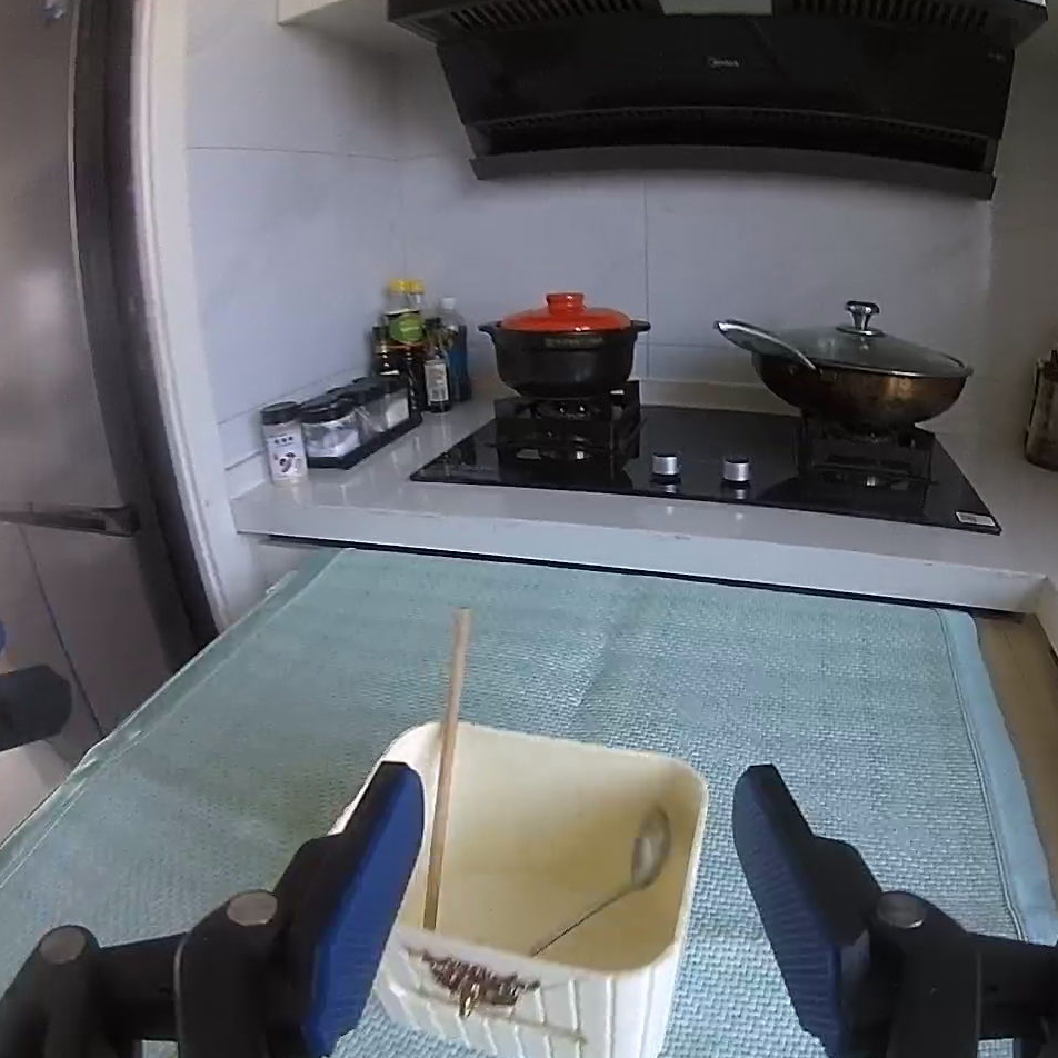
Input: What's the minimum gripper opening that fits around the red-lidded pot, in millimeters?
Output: 202
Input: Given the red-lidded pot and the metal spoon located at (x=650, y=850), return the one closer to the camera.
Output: metal spoon
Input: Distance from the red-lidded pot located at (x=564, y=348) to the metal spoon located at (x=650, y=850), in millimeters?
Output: 734
